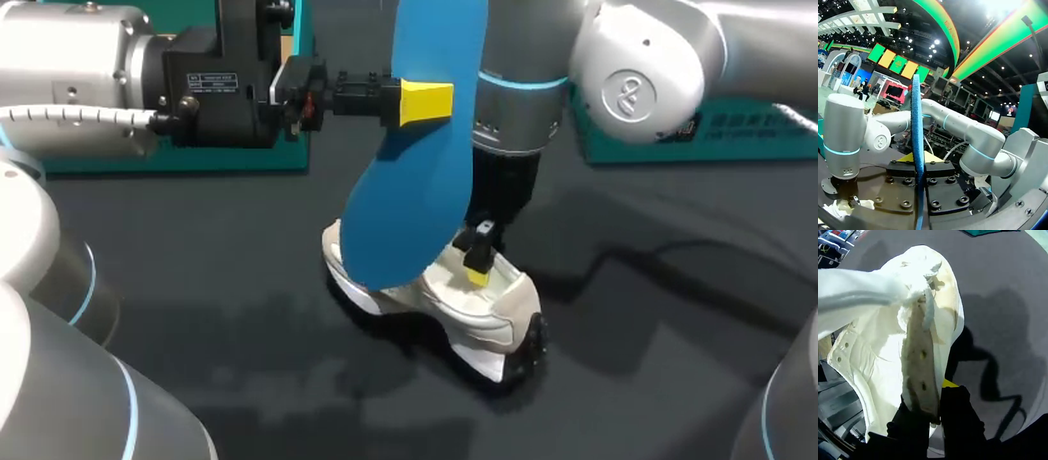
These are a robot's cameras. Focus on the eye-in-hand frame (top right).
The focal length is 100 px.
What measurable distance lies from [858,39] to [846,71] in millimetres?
3735

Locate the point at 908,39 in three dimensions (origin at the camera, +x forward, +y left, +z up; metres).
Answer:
(5.009, 1.463, 4.815)

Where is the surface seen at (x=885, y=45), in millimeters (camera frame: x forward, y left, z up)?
(5667, 3503, 5285)

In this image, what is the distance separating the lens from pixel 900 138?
315.4 cm

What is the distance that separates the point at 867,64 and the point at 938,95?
6.618m

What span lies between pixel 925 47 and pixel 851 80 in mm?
5105

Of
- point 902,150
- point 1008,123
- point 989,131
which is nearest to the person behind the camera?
point 989,131

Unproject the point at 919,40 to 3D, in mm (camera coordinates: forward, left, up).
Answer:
(4908, 761, 4526)

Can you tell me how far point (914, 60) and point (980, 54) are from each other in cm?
474.9

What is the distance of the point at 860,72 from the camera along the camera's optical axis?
17.070 feet

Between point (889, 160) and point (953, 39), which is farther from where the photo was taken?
point (953, 39)

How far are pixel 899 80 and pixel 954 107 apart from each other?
5344 millimetres

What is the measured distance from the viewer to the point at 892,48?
598.8 cm

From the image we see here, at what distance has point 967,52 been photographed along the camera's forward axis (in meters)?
4.785

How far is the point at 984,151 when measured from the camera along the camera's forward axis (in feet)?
0.932

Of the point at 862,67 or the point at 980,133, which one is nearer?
the point at 980,133

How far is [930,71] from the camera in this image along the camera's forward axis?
6.981 m

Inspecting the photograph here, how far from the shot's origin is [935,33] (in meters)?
3.800

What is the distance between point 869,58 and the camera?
17.510 ft

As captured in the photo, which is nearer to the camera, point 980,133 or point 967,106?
point 980,133

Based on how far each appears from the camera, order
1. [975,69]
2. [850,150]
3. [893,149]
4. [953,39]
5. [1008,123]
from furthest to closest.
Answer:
[1008,123], [975,69], [953,39], [893,149], [850,150]

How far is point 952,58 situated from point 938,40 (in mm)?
1305

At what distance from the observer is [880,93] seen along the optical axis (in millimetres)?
6001
